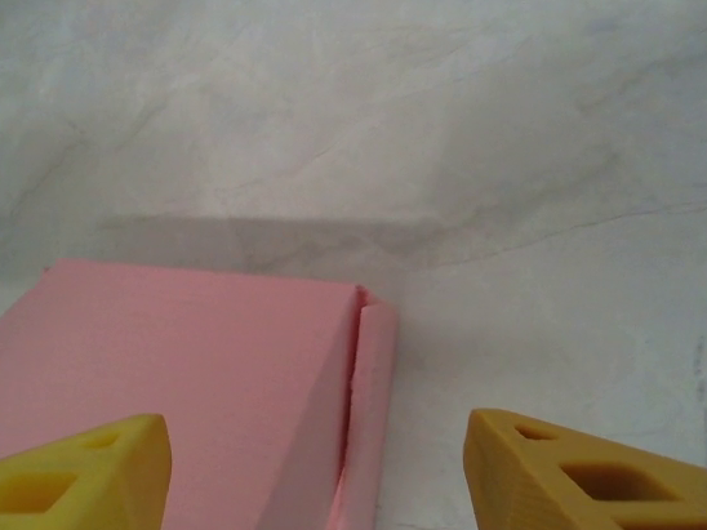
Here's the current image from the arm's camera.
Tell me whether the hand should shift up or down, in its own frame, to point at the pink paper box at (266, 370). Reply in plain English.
Go down.
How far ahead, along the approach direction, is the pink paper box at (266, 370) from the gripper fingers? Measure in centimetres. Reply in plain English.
The pink paper box is 5.5 cm ahead.
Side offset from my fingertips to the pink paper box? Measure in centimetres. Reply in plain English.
My estimate is 1.4 cm left.
